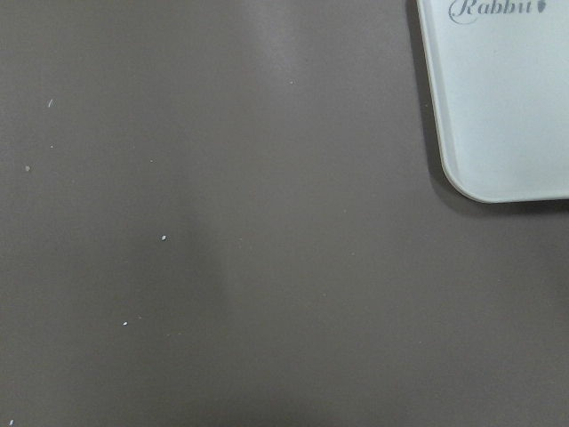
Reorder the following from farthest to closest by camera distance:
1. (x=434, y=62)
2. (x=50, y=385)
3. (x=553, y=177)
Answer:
(x=434, y=62)
(x=553, y=177)
(x=50, y=385)

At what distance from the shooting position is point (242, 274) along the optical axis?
0.298 m

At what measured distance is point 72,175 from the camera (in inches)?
12.30

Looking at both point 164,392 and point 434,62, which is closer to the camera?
point 164,392

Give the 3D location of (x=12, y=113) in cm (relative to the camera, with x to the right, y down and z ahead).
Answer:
(-21.4, -8.0, 32.3)

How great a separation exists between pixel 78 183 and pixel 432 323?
27.9 centimetres

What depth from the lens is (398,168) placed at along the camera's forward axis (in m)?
0.319

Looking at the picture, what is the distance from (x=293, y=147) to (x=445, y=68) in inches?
5.62

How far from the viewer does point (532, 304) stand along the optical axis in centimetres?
29.6

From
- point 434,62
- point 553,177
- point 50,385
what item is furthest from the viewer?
point 434,62

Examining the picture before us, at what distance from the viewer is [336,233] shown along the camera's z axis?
0.306 metres

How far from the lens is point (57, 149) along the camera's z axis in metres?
0.317

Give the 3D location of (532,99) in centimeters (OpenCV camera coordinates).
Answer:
(20.0, -9.4, 33.3)

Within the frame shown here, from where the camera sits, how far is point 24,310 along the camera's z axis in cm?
28.9

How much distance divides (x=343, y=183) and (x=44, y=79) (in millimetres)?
253

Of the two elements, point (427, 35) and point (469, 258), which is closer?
point (469, 258)

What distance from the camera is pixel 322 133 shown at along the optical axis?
0.324 m

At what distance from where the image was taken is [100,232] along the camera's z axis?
0.993ft

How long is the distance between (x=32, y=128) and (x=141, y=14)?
0.129m

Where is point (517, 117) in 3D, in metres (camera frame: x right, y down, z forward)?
(0.186, -0.078, 0.329)

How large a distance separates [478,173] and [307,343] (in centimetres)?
18.2

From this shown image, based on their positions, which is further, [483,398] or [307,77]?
[307,77]

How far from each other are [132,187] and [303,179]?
0.423 feet
